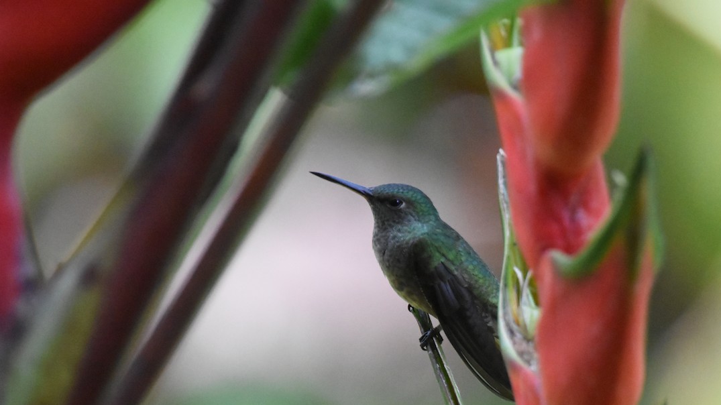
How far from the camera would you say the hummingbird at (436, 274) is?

37.2 cm

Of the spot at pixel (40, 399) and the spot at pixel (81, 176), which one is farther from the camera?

the spot at pixel (81, 176)

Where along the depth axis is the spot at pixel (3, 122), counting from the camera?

18.2 cm

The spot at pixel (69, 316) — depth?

17.9 cm

